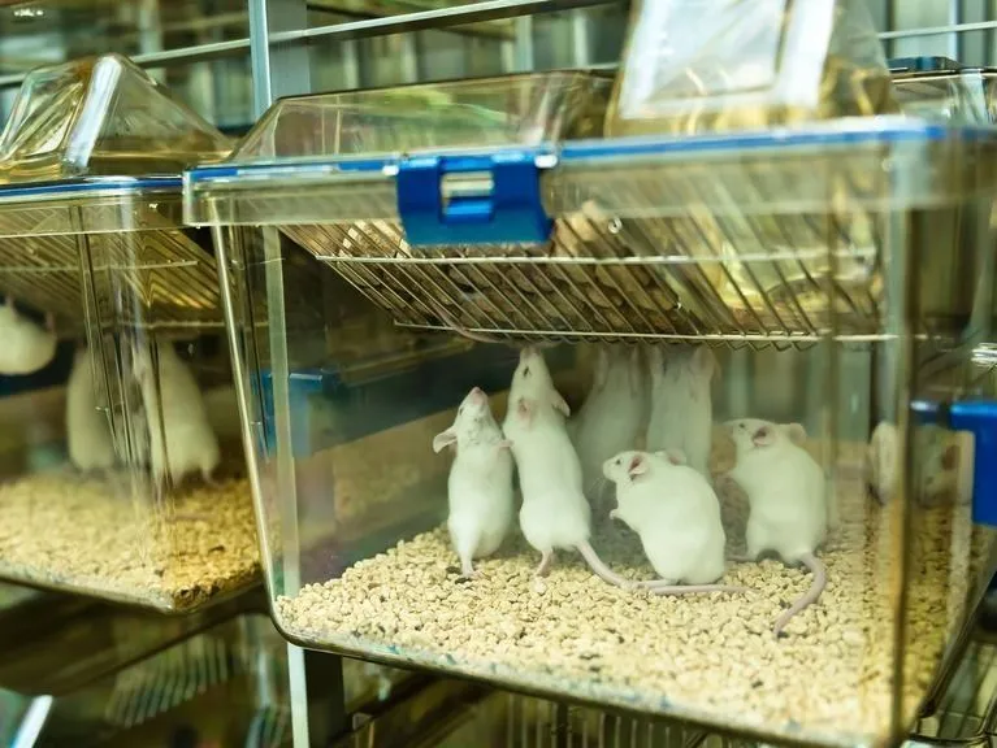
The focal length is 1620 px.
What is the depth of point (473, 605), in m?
0.633
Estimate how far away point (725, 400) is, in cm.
62.8
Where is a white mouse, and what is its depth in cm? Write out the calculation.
Position in the image: (549, 469)
Endpoints: (520, 352), (606, 581)
Size in pixels = sqrt((606 - 520)**2 + (581 - 352)**2) = 245 px
Real size ~ 9.9 cm
Distance from the camera = focal length * real size / size in pixels = 1620 * 9.9 / 245 = 65.5 cm
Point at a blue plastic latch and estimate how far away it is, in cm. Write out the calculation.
Position in the image: (472, 199)
Endpoints: (398, 198), (541, 201)
Size in pixels = sqrt((541 - 398)**2 + (201 - 198)**2) = 143 px
Real size ~ 4.9 cm
Distance from the camera = focal length * real size / size in pixels = 1620 * 4.9 / 143 = 55.5 cm
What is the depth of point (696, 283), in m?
0.585
